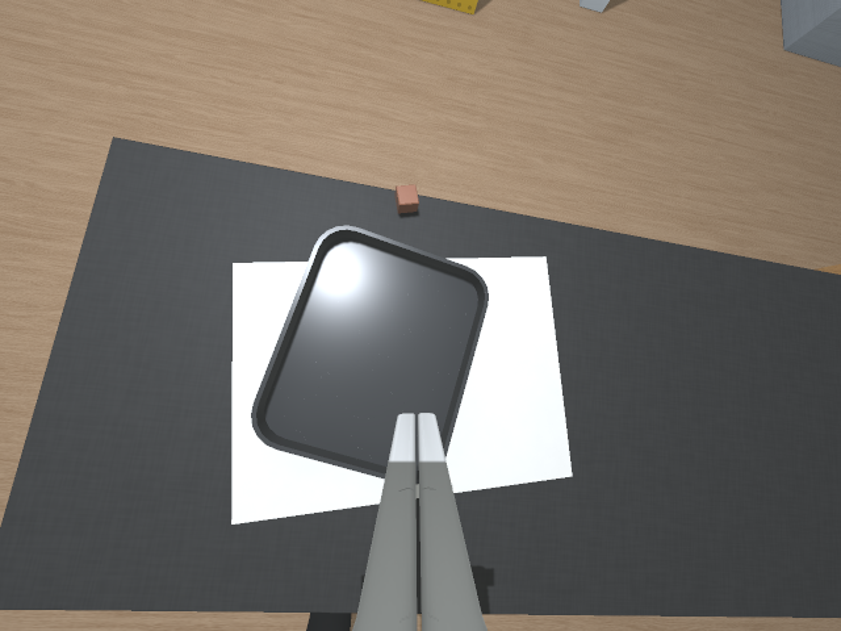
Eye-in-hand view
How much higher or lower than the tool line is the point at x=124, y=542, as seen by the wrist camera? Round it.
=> 10 inches down
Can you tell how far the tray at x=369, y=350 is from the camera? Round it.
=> 15 inches
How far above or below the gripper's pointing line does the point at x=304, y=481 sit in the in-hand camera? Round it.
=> 9 inches down
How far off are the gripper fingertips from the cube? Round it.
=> 13 inches
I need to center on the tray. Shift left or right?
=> Left
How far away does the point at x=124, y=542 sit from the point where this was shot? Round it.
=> 13 inches
